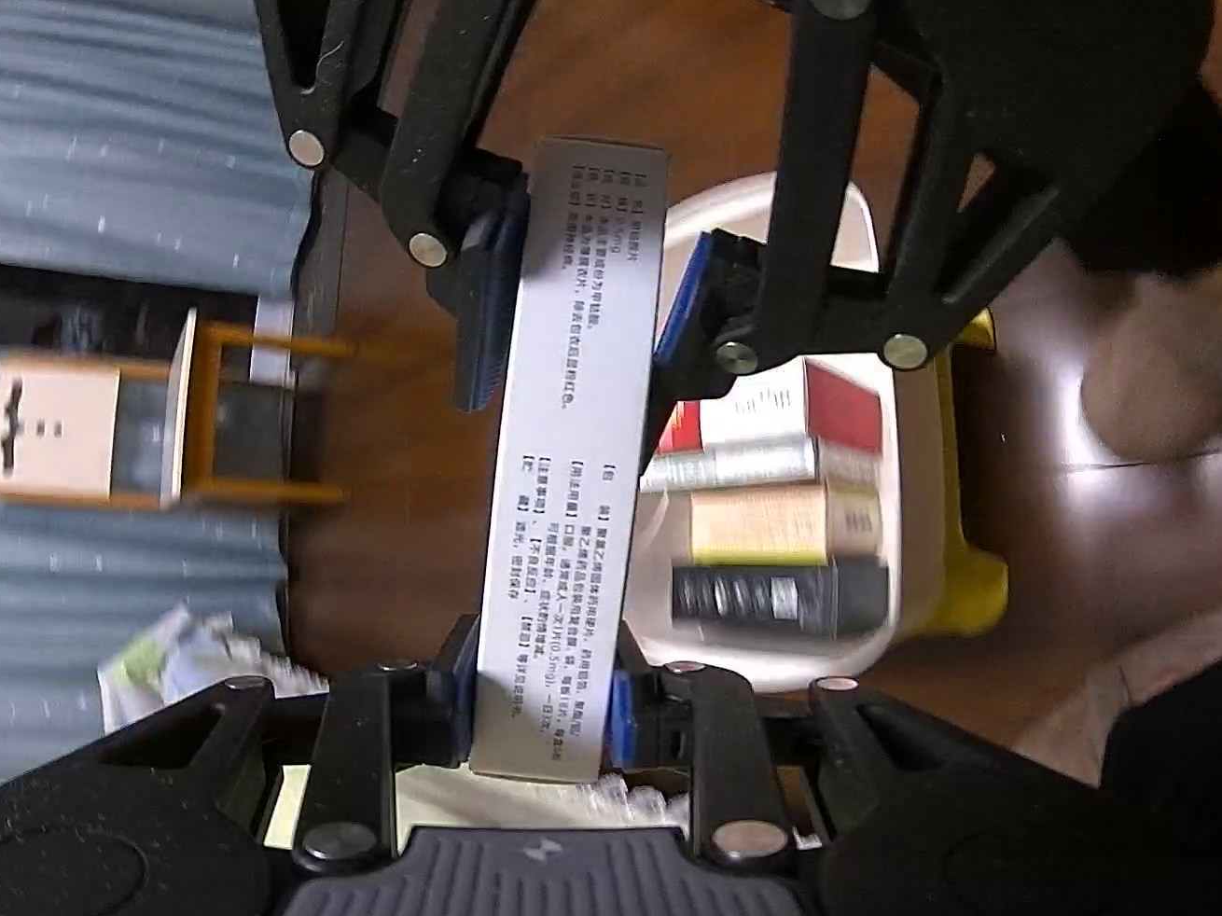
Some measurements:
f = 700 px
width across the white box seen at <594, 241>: 2.4 cm
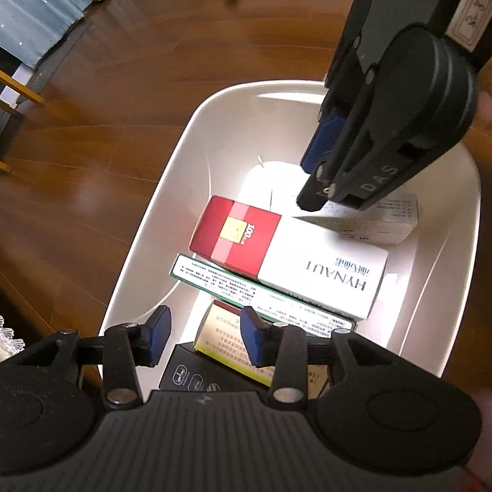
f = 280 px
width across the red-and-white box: 4.7 cm
